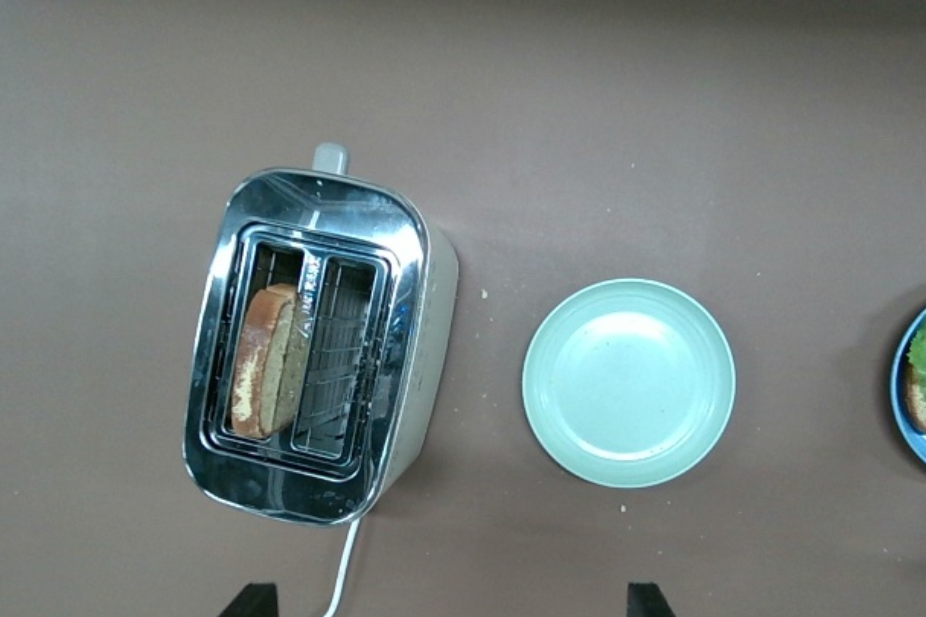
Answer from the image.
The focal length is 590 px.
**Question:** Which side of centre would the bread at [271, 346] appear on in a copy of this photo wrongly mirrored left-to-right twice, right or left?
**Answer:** left

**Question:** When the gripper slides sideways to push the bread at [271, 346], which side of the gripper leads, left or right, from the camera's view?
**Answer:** left

